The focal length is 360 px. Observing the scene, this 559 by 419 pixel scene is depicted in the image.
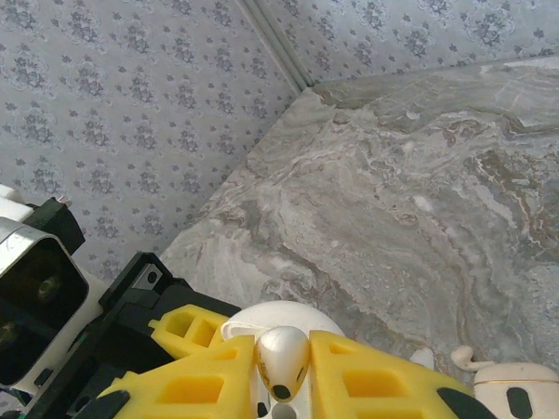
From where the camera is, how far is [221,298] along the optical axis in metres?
0.510

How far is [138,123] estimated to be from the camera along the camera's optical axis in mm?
685

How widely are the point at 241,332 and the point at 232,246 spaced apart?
0.461 meters

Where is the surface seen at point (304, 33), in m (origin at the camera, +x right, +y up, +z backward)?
(0.052, 0.365, -0.755)

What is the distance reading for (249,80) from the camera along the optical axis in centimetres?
80.3

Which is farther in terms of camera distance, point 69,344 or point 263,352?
point 69,344

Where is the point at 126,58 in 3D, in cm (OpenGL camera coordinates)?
(-27.6, 27.3, -65.2)

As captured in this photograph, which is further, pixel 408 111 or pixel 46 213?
pixel 408 111

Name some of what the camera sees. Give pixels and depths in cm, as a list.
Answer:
- case lid (292,316): 12.1 cm

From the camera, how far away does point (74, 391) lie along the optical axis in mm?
140

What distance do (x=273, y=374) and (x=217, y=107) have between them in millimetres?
746

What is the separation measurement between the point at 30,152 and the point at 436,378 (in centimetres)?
69.9

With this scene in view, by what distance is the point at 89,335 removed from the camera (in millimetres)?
154

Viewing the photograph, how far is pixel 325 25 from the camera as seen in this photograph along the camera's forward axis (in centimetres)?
70.1

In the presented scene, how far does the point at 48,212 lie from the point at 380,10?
0.621 meters

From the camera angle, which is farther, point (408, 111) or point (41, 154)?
point (41, 154)

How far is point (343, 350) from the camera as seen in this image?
0.080m

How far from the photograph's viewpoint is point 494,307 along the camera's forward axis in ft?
0.983
